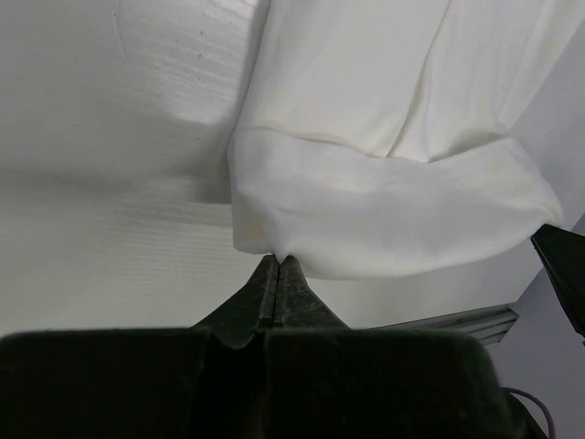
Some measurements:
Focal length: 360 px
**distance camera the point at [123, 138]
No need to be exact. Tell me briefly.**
145 mm or so.

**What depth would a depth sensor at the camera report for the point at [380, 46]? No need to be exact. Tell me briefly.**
Looks like 183 mm.

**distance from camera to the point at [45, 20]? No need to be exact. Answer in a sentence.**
The camera is 113 mm from the point at [45, 20].

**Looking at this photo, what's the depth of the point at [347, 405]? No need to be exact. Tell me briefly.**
Depth: 29 mm.

